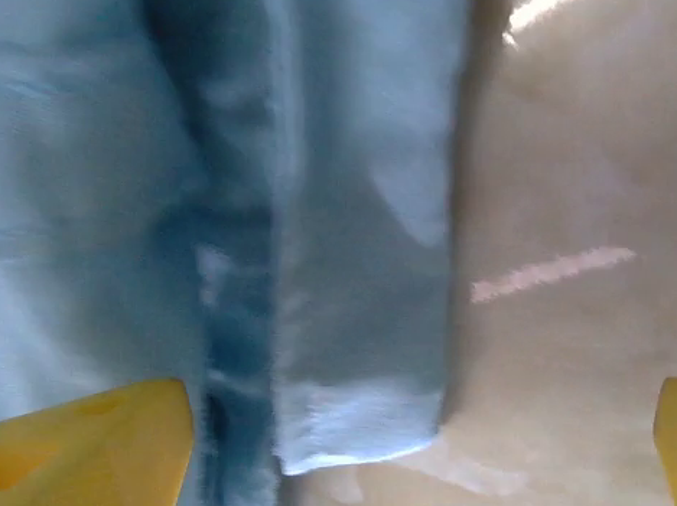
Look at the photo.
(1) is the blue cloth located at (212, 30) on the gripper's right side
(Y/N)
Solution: N
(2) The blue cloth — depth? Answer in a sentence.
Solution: Its depth is about 10.7 centimeters.
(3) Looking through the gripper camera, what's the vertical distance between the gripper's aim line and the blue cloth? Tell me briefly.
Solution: About 5.3 centimeters up.
